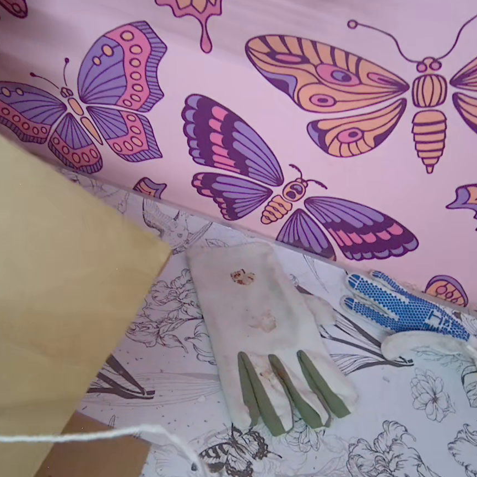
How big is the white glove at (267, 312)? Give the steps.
True size ≈ 22.6 cm
Endpoints: (249, 243), (293, 406)
Size in pixels = √((293 − 249)² + (406 − 243)²) = 169 px
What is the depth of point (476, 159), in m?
0.446
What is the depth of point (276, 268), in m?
0.513
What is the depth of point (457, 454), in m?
0.421
